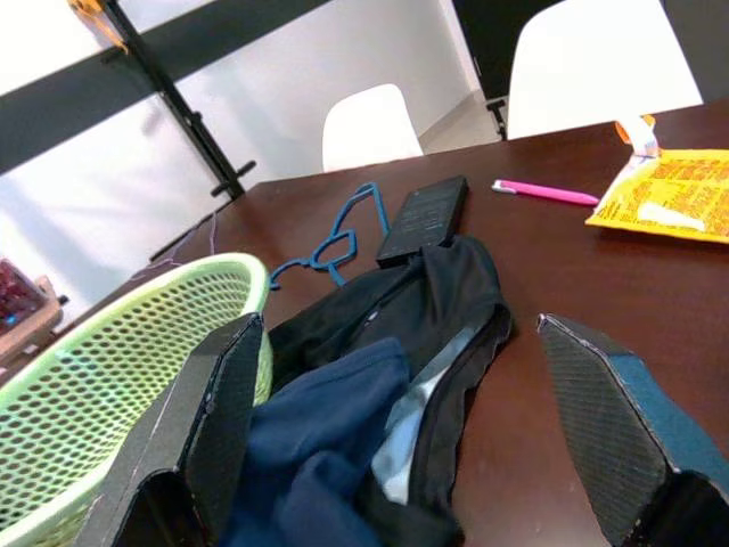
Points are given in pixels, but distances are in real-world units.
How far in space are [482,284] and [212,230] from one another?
0.73m

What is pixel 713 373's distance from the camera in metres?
0.23

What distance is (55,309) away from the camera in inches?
42.96

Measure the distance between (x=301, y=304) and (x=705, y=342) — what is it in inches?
14.08

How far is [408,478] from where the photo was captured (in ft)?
0.82

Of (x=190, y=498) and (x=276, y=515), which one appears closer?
(x=190, y=498)

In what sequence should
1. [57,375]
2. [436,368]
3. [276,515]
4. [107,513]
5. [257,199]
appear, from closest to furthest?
[107,513] < [276,515] < [436,368] < [57,375] < [257,199]

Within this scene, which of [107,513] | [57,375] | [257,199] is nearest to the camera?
[107,513]

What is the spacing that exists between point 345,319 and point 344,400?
137mm

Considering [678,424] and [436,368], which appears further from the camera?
[436,368]

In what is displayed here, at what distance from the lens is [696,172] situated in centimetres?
33.5

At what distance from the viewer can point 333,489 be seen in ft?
0.79

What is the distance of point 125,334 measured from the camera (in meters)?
0.46

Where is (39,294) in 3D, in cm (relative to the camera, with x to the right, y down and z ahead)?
(-82.6, 6.7, 114.9)

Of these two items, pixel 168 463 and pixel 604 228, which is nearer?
pixel 168 463

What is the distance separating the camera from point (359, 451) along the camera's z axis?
26.6 centimetres

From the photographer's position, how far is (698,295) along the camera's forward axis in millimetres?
265

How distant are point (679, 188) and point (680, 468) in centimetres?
33.7

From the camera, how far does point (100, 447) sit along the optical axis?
17.06 inches

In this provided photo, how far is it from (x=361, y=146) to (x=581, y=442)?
3.164 ft

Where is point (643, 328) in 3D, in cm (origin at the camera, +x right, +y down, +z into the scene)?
(16.1, 3.5, 26.6)

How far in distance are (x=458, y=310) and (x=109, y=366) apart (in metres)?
0.35

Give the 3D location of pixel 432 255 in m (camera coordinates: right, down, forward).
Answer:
(0.058, -0.011, 0.402)
